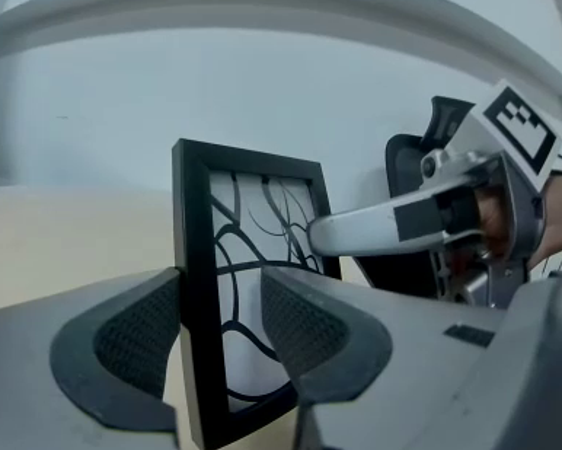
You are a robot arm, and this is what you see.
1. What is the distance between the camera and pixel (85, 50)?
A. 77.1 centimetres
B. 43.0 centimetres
B. 43.0 centimetres
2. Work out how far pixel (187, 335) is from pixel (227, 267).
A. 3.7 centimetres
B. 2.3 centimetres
A. 3.7 centimetres
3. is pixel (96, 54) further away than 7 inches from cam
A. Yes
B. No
A. Yes
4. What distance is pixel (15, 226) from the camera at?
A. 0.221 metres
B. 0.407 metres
A. 0.221 metres
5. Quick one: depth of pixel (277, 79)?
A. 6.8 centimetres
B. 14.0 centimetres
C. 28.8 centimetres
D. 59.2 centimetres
D. 59.2 centimetres
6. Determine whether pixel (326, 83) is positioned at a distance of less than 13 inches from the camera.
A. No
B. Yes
A. No
